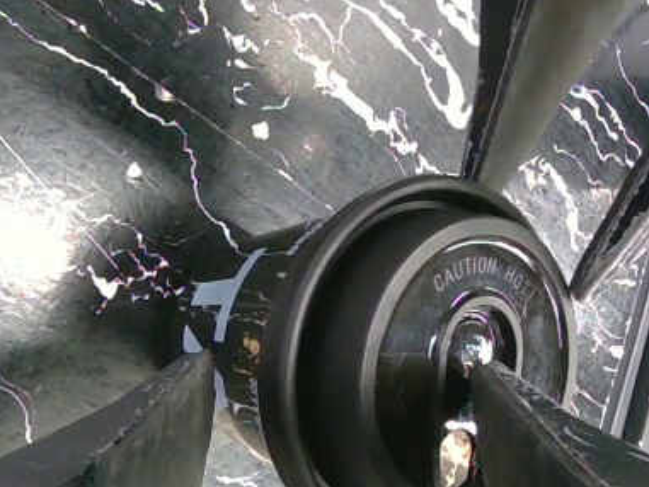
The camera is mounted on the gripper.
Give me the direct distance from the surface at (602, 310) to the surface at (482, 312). 24.8cm
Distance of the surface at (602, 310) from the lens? 36.2cm
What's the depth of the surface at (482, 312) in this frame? 14.5cm
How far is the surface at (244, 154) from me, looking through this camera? 23.4cm
